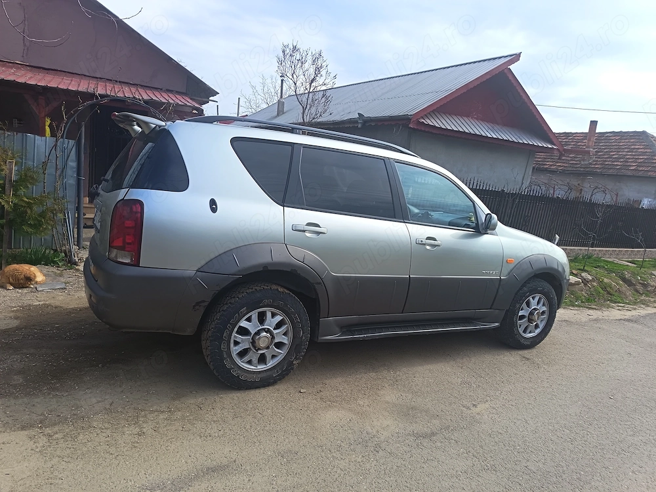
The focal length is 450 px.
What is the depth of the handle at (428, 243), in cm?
356.8
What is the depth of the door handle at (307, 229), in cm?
302.6
